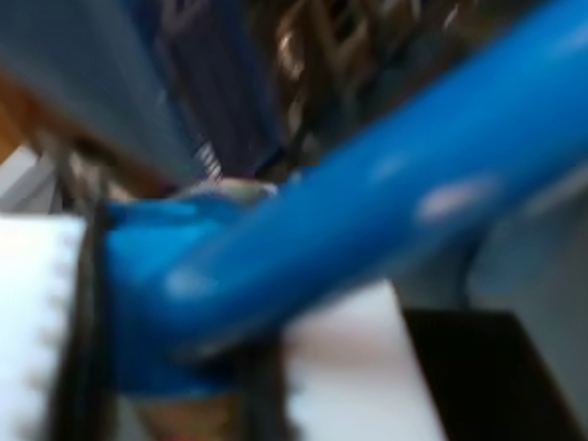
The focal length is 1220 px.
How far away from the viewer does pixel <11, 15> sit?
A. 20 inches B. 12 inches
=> A
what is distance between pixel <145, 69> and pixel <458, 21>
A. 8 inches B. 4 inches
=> A
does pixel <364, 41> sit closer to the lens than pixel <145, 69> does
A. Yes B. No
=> B
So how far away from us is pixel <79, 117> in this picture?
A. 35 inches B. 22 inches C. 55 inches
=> B
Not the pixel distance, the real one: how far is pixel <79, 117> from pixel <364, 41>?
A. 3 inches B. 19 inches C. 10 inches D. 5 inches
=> D
